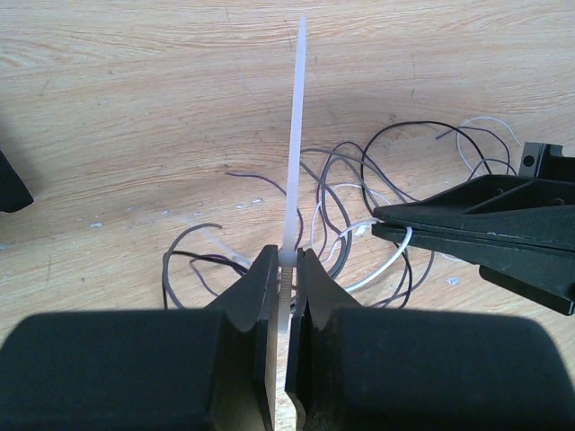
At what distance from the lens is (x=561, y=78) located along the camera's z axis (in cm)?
47.0

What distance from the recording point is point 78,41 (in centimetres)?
29.4

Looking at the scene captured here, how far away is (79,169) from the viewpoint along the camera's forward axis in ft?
0.913

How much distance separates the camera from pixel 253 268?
0.114m

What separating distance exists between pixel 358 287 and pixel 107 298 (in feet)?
0.709

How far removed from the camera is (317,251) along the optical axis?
32.7cm

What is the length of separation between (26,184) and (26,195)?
0.026m

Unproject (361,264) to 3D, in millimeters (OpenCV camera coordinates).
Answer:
(71, 46, 338)

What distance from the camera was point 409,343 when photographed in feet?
0.105

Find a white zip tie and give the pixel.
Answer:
(295, 135)

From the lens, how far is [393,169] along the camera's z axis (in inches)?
14.47

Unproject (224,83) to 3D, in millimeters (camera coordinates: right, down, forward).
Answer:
(-59, -124, 327)

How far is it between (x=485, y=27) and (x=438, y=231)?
425 mm

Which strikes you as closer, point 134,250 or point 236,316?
point 236,316

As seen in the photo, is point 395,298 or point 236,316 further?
point 395,298

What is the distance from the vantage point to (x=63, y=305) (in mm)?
260

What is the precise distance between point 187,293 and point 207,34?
0.239 metres

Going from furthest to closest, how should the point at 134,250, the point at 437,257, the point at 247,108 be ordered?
the point at 437,257
the point at 247,108
the point at 134,250
